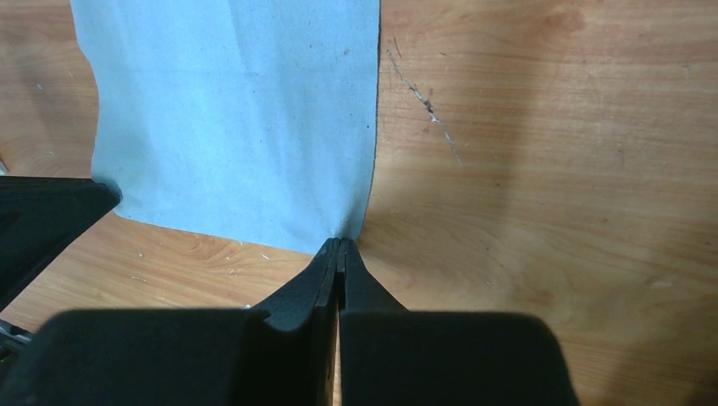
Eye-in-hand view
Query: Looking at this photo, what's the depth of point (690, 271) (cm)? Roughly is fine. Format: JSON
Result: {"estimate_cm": 11}
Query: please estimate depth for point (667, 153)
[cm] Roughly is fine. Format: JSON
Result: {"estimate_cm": 10}
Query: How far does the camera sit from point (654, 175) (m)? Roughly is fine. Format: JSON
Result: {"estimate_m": 0.10}
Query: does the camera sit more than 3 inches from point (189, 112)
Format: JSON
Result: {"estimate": true}
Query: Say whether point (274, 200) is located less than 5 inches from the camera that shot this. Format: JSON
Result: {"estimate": false}
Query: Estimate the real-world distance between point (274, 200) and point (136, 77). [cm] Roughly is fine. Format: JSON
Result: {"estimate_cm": 8}
